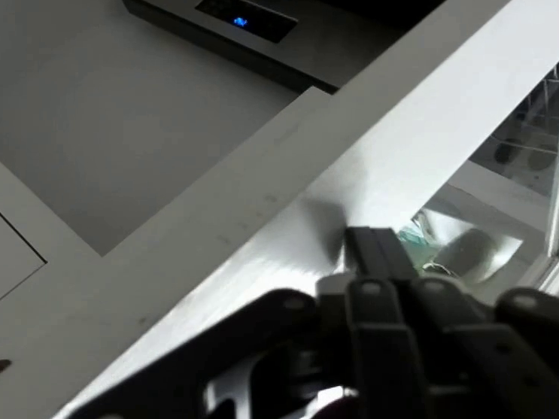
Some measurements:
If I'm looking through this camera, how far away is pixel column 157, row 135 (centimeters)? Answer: 113.6
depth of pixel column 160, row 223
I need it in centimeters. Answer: 53.9
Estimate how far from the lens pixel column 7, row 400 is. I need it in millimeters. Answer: 125
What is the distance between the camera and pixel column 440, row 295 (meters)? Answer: 0.125
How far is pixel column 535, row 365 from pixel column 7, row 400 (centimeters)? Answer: 11.1
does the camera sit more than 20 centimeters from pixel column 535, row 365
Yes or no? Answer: No
